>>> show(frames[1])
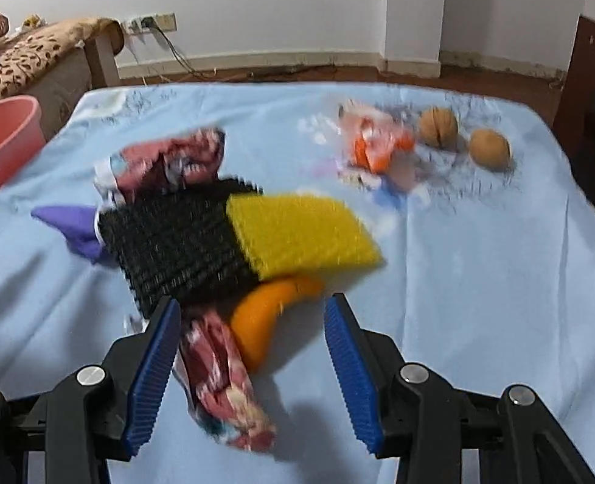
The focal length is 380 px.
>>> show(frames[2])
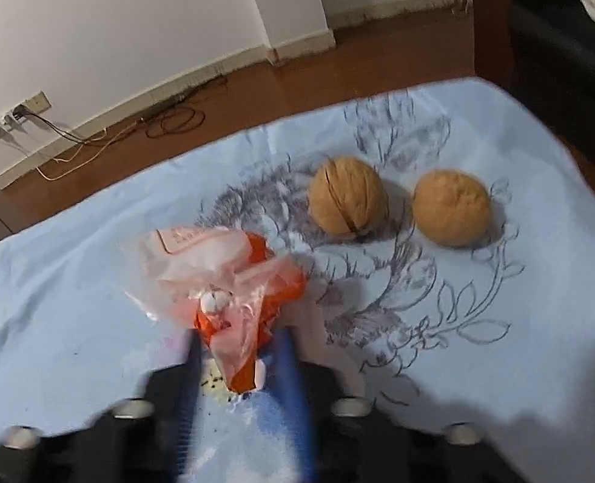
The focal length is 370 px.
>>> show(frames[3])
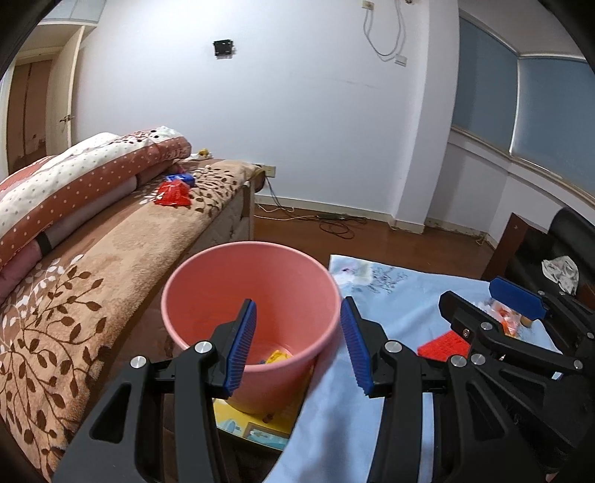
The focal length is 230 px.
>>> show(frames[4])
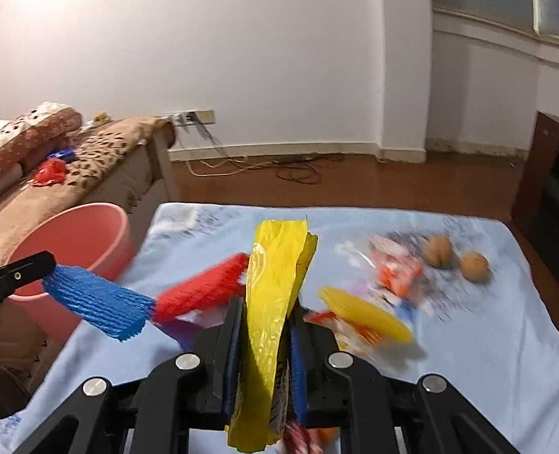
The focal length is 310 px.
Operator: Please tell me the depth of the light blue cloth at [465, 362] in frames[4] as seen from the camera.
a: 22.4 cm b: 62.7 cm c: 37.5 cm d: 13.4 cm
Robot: a: 22.4 cm
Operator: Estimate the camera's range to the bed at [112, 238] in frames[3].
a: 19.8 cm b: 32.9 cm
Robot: b: 32.9 cm
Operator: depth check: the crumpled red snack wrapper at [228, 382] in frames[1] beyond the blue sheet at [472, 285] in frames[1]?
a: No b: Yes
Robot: a: No
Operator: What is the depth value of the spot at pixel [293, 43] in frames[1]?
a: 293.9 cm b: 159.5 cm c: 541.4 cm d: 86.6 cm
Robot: b: 159.5 cm
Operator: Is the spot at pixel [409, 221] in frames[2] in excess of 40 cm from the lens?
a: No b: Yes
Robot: a: No
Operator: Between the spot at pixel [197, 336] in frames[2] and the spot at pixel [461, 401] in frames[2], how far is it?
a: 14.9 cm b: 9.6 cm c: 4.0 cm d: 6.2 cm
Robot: b: 9.6 cm
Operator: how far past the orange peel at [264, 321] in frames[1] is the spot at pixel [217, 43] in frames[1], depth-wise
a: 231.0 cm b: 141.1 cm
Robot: b: 141.1 cm
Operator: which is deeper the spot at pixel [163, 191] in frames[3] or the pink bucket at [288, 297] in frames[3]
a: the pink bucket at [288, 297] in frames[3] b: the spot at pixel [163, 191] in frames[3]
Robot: b: the spot at pixel [163, 191] in frames[3]
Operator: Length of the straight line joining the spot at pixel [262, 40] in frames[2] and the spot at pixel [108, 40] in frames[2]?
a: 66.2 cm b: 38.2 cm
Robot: a: 66.2 cm
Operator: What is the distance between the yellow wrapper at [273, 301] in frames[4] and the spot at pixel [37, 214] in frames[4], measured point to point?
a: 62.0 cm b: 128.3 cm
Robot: a: 62.0 cm
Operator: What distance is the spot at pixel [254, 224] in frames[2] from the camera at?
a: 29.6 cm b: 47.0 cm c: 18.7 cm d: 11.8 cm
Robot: c: 18.7 cm
